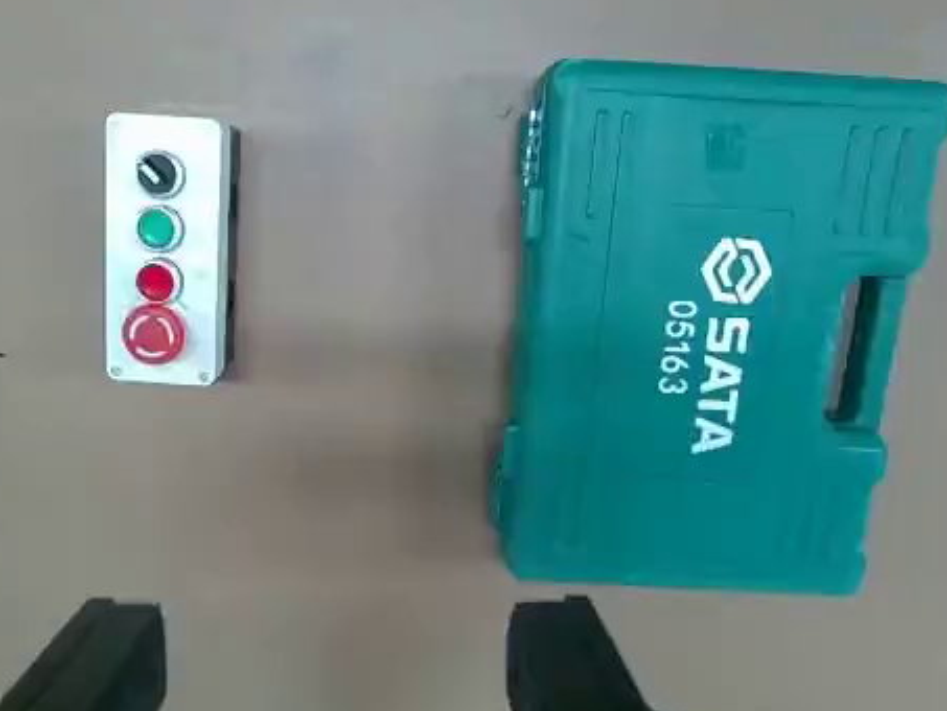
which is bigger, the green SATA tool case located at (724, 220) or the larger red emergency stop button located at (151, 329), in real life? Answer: The green SATA tool case
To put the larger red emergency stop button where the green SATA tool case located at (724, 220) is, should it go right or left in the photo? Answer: Right
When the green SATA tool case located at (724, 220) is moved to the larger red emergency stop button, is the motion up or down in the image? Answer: Down
